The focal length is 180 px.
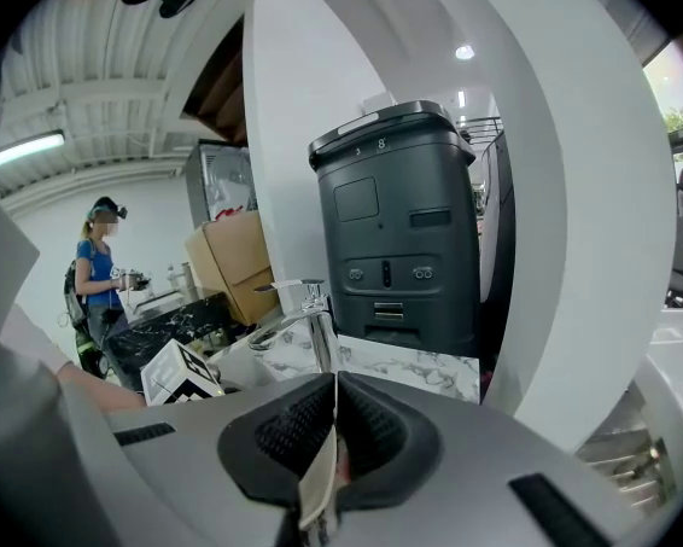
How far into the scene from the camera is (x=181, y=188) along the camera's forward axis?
2481 mm

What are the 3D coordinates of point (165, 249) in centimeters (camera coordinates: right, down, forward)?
(-296.0, -44.3, 234.9)

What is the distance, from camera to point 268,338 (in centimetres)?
18.4

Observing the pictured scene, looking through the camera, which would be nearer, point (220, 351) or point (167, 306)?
point (220, 351)

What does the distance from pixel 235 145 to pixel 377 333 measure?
1958 millimetres

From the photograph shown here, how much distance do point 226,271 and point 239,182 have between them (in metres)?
1.208

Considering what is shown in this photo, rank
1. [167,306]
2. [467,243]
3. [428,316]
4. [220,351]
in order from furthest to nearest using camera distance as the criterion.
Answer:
[167,306] → [428,316] → [467,243] → [220,351]

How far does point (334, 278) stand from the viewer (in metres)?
0.732

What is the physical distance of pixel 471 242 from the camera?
0.487 m

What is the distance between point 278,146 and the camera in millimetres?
716

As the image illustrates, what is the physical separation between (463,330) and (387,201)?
486 mm

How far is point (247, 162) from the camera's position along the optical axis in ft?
4.872

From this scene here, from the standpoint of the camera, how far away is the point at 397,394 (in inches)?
3.05

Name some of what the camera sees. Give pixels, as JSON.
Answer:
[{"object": "thin pale strip", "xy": [317, 489]}]

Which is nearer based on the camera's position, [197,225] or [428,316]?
[428,316]

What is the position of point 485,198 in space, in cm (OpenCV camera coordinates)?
(74.3, -39.0, 77.6)

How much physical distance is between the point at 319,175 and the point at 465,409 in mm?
770

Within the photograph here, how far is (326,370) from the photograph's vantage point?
0.280 m
